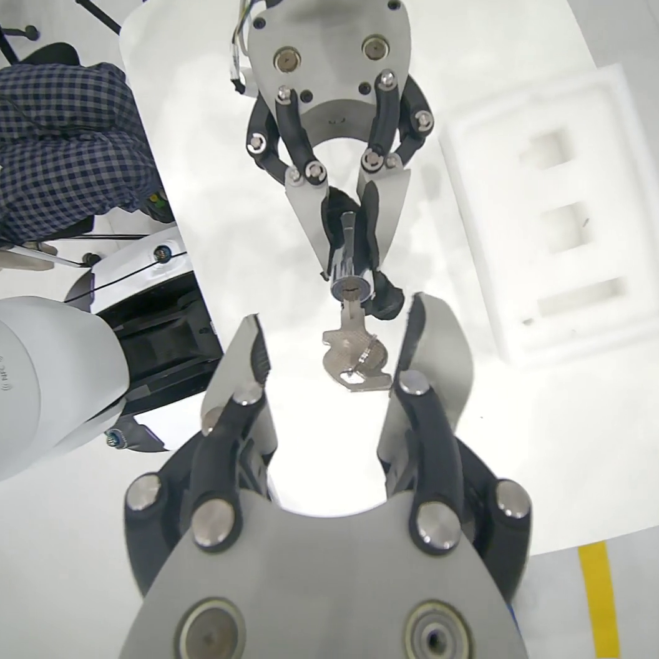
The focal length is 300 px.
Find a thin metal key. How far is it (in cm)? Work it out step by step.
Location: (355, 357)
Opposite edges: (325, 368), (377, 339)
Apparent size = sqrt((377 - 325)**2 + (368 - 339)**2) = 60 px
Actual size ~ 2.2 cm
Depth = focal length * actual size / apparent size = 300 * 2.2 / 60 = 11.0 cm
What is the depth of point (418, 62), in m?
0.36
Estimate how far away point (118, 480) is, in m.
1.46
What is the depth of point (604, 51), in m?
0.79
